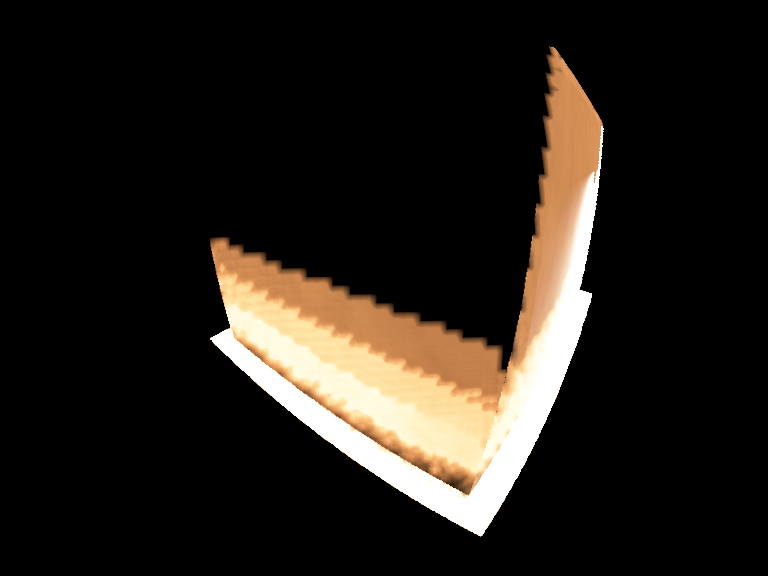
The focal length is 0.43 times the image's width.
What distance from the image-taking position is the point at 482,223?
1.29 m

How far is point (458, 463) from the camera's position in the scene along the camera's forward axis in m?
1.94

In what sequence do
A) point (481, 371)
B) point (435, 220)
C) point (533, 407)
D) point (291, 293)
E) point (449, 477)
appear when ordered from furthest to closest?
point (533, 407) → point (291, 293) → point (449, 477) → point (481, 371) → point (435, 220)

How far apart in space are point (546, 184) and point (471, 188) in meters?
0.32

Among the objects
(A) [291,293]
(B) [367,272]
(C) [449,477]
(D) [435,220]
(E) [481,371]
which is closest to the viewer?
(D) [435,220]

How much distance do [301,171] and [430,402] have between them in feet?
5.21

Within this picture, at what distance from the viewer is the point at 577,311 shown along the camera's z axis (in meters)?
4.21

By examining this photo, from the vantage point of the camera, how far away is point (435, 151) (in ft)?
4.26

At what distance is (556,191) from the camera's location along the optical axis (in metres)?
1.40

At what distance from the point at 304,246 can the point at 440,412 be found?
1354mm

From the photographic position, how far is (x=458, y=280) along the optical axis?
4.810 ft

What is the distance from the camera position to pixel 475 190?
49.37 inches

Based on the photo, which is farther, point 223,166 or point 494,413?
point 223,166

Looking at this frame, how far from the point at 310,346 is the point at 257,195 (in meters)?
1.24

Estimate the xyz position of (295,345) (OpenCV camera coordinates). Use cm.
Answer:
(-75.5, 49.0, 273.8)

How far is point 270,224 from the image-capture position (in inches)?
91.26

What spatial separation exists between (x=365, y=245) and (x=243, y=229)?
1.43m

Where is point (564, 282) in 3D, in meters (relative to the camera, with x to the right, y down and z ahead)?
(1.538, -0.047, 2.548)

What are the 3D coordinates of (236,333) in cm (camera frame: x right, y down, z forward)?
(-177.4, 54.7, 370.5)

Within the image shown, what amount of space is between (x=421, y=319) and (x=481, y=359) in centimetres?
37.1

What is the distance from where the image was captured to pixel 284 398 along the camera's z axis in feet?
9.67

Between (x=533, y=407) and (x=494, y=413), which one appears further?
(x=533, y=407)

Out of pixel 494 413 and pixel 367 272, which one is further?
pixel 367 272
